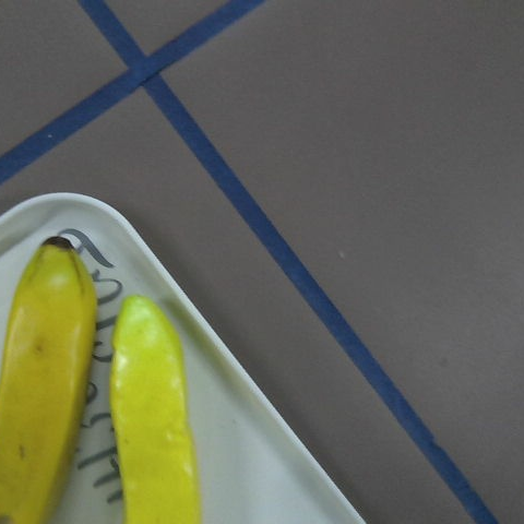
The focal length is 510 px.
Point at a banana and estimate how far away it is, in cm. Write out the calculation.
Position in the image: (50, 333)
Opposite edges: (0, 378), (84, 398)
Size in pixels = √((84 - 0)² + (398 - 378)²) = 86 px
Actual size ≈ 3.1 cm
Distance from the camera = focal length × actual size / size in pixels = 510 × 3.1 / 86 = 18.4 cm
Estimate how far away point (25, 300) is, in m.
0.189
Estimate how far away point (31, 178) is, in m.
0.223
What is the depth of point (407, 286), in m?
0.254
